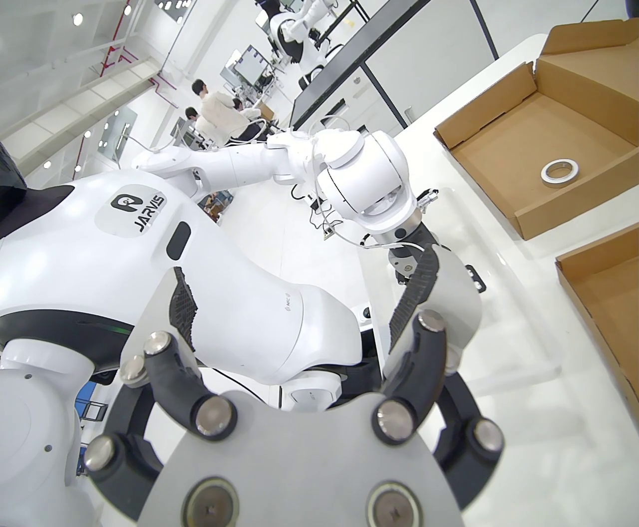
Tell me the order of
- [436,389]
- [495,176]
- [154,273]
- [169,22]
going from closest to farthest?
[436,389]
[154,273]
[495,176]
[169,22]

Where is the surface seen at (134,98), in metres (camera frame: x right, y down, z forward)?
(-3.618, -3.269, 4.770)

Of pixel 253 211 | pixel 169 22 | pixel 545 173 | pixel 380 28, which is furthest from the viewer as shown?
pixel 169 22

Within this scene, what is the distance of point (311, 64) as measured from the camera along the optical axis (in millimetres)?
1790

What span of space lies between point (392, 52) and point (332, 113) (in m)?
0.269

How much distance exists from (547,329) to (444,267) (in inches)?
13.73

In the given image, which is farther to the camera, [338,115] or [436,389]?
[338,115]

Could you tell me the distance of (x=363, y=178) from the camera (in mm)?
280

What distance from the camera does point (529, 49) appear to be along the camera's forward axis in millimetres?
508

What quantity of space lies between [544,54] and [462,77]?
1.506 feet

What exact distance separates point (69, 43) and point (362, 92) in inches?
224.73

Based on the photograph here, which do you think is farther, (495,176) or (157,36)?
(157,36)

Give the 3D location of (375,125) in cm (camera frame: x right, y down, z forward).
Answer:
(25.6, -50.8, 91.5)

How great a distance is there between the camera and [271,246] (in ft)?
8.617

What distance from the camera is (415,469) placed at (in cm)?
4.9

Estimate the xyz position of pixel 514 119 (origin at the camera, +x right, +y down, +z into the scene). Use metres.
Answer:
(0.429, -0.286, 0.464)

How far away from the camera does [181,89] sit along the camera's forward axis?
16.828ft

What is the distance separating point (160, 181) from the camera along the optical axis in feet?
1.203

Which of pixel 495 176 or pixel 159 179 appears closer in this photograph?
pixel 159 179

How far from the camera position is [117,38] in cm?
429.8

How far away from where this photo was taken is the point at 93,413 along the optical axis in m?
2.652

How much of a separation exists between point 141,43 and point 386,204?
7.066 metres

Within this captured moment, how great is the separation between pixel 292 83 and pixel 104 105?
11.817 feet
